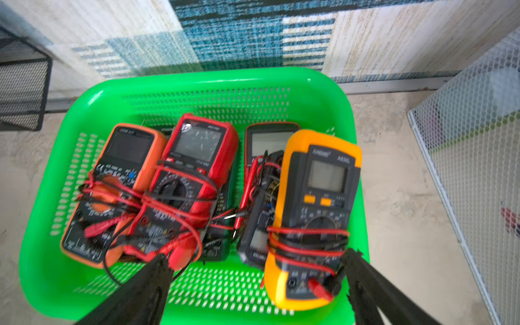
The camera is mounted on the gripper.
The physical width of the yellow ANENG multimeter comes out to 66 millimeters.
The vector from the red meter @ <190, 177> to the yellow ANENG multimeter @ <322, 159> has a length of 140 millimeters.
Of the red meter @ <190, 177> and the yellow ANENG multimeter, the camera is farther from the red meter.
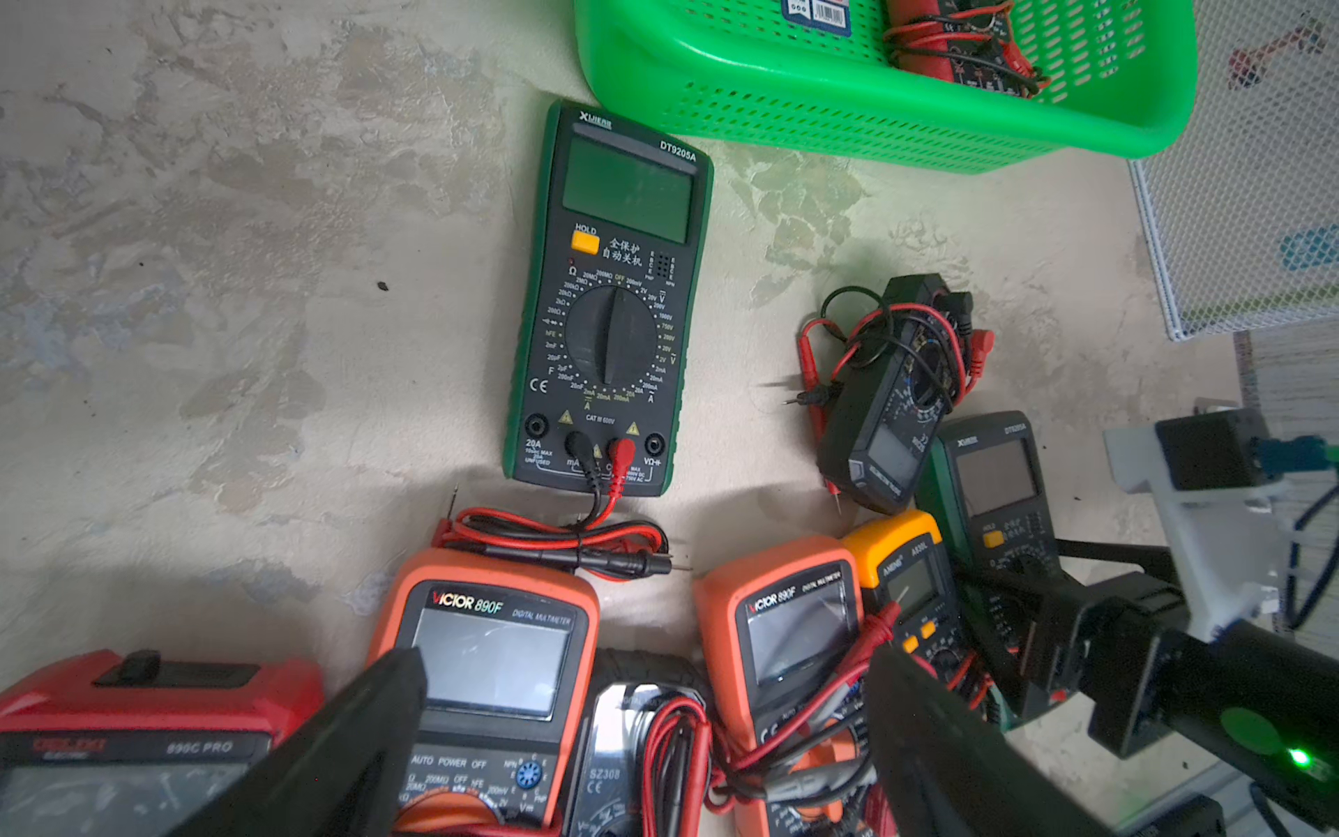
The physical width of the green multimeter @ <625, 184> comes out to 75 millimeters.
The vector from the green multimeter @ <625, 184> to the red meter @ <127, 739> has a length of 248 millimeters.
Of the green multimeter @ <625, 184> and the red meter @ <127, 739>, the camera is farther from the green multimeter.
